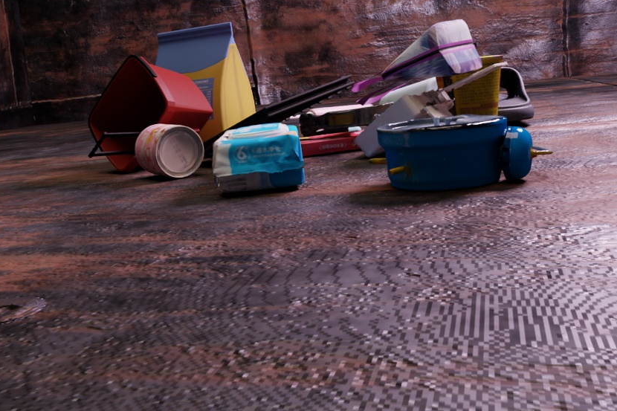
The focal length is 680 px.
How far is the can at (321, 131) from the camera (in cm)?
113.4
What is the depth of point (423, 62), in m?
0.862
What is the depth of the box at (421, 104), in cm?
86.2
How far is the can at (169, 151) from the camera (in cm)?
87.4
